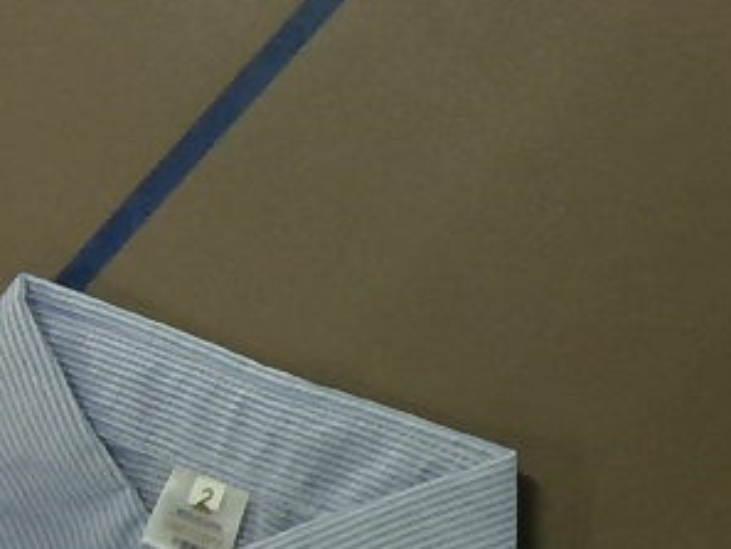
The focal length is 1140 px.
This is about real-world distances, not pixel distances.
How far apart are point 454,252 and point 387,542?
8.6 cm

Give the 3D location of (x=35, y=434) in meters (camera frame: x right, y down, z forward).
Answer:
(-0.097, 0.048, 0.351)

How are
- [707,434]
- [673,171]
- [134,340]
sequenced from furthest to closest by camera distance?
[134,340] > [673,171] > [707,434]

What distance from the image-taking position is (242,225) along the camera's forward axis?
1.161 ft

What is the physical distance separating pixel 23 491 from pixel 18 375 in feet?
0.113

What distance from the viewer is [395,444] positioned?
12.68 inches

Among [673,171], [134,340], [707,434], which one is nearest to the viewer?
[707,434]

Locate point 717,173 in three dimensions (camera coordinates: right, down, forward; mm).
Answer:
(100, -29, 317)

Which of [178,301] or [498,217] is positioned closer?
[498,217]

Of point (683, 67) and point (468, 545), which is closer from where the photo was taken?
point (468, 545)

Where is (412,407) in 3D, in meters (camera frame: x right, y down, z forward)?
(0.013, 0.038, 0.327)

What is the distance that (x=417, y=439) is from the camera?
320mm

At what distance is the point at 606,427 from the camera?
12.16 inches

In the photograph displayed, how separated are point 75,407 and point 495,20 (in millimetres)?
170

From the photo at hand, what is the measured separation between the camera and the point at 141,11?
0.380 m

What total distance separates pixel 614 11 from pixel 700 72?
0.106ft

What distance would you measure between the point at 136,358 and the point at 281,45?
0.105 m

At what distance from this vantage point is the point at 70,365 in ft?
1.163

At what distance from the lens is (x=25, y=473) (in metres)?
0.350

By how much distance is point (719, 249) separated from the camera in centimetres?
31.2

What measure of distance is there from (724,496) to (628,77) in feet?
0.409

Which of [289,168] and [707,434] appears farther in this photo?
[289,168]

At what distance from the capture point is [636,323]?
0.313 metres
